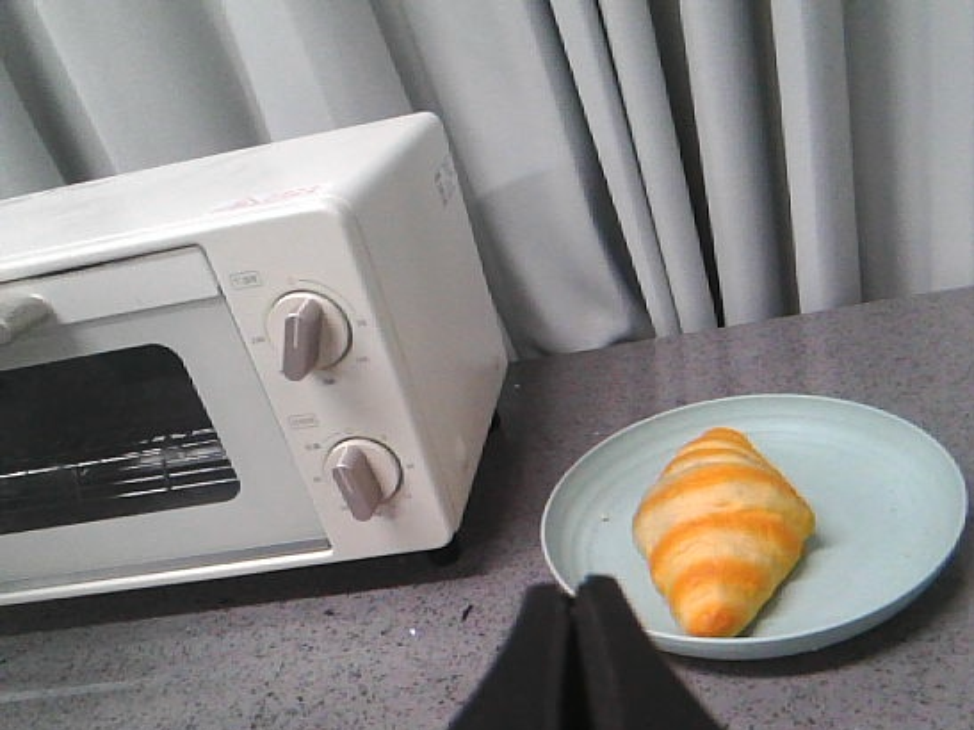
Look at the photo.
If something struck the pale blue plate at (892, 481) on its left as seen in the photo, would the pale blue plate at (892, 481) move toward the edge or the middle of the frame?
A. the middle B. the edge
Answer: B.
If the bread at (723, 527) were slid straight up to the top edge of the photo, would it still be in the left half?
A. yes B. no
Answer: B.
